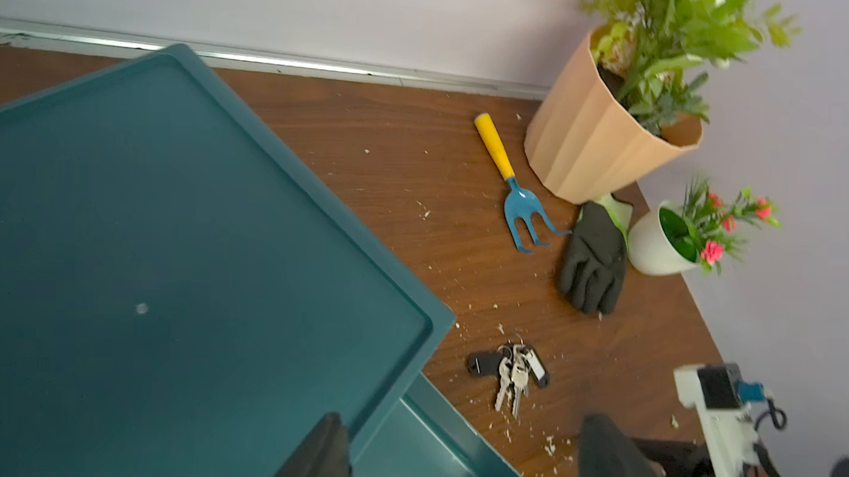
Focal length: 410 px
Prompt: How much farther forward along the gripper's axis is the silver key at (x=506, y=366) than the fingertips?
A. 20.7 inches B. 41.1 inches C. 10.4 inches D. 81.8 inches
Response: C

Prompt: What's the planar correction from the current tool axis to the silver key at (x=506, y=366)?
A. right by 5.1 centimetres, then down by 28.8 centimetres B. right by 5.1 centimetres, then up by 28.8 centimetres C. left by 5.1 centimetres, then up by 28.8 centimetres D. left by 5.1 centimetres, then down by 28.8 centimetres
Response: A

